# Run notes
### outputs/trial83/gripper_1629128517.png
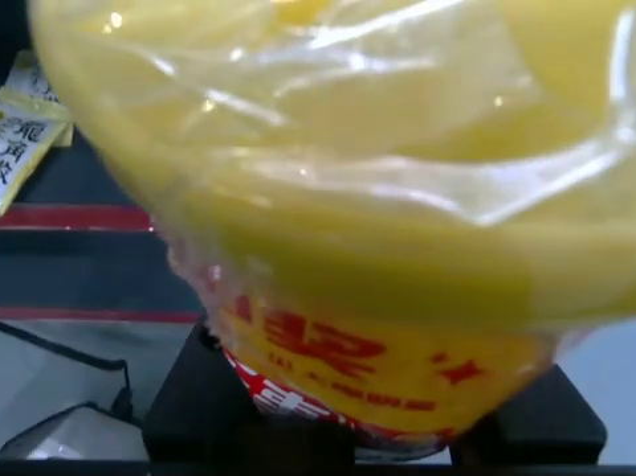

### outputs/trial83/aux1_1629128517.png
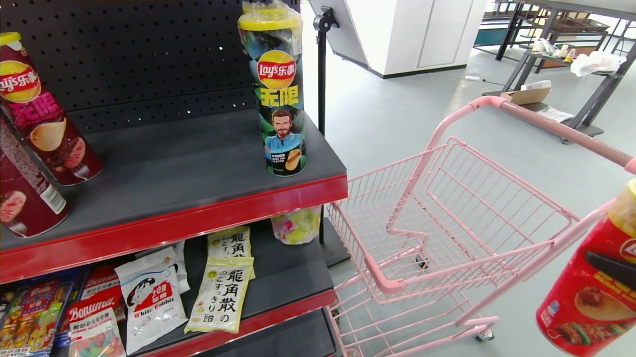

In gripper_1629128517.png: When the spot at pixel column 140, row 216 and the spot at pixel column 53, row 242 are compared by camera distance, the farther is the spot at pixel column 53, row 242.
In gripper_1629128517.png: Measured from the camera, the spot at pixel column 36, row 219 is 61.7 cm away.
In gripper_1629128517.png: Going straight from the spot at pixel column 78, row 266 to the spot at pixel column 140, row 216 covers 48.6 cm.
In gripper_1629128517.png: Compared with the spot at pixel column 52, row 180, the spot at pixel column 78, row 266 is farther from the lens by 36.0 cm.
